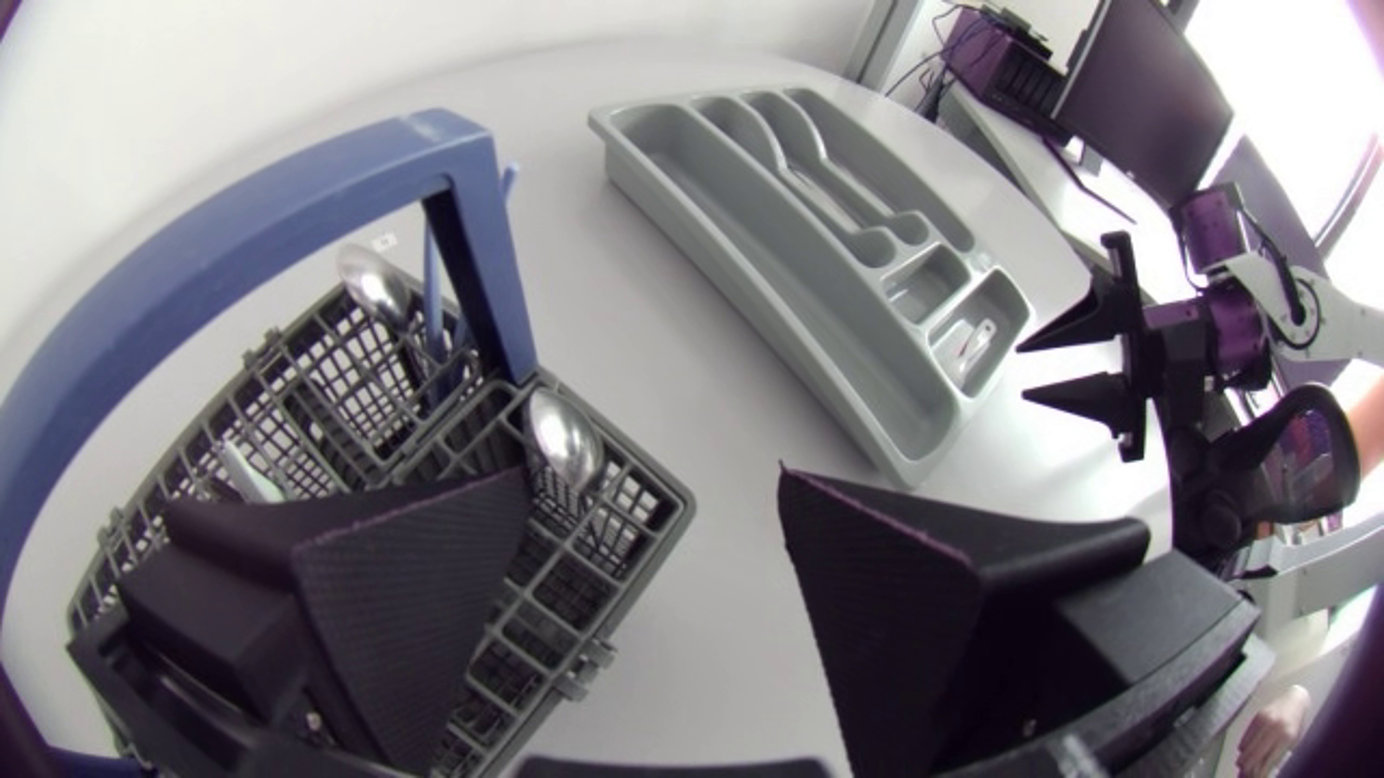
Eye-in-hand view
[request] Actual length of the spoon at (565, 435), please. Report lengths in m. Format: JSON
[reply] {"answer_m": 0.029}
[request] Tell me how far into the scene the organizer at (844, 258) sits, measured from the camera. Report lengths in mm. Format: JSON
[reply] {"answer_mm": 325}
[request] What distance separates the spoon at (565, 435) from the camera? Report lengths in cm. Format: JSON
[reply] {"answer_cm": 13.0}
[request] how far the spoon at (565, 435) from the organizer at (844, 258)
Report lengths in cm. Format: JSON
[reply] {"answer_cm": 26.1}
